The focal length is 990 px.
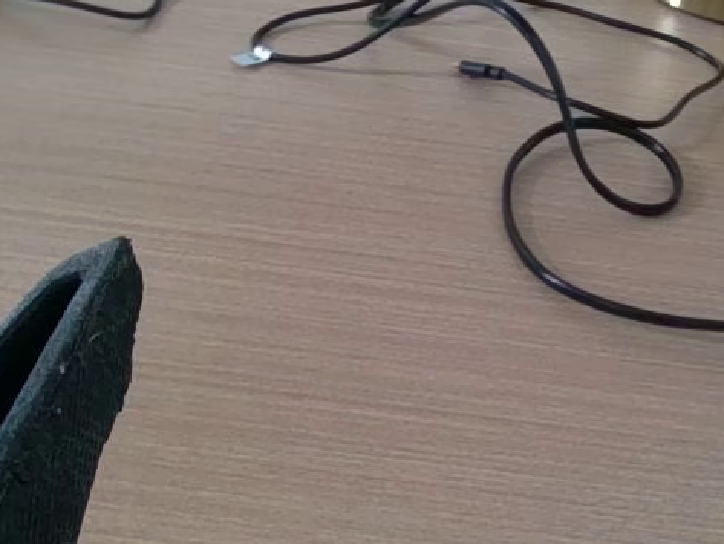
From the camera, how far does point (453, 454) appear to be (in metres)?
0.273

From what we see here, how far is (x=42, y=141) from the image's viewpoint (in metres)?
0.383

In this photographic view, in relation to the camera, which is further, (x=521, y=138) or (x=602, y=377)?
(x=521, y=138)

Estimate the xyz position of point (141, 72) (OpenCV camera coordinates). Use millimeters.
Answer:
(-93, -84, 428)

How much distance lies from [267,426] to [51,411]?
186 millimetres

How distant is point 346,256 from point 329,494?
0.102 meters

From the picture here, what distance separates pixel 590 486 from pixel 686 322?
3.19 inches

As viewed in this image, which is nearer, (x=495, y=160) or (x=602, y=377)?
(x=602, y=377)

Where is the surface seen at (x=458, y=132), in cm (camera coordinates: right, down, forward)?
(4.1, -5.7, 40.7)

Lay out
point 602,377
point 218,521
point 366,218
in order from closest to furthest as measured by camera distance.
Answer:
point 218,521 → point 602,377 → point 366,218

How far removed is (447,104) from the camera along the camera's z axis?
42.4cm

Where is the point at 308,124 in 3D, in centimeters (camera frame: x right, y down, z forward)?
(-2.1, -5.9, 40.3)

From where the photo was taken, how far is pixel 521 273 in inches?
13.34

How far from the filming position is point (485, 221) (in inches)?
14.17

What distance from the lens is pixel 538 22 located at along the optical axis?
497mm

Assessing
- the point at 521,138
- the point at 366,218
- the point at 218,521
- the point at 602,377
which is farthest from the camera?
the point at 521,138

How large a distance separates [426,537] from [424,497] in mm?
13

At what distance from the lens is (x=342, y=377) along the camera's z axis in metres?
0.293

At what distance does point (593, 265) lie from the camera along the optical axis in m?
0.345

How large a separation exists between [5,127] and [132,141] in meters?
0.049

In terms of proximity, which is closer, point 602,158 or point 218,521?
point 218,521

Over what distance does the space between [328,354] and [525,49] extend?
23.3cm

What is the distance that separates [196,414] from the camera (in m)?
0.279
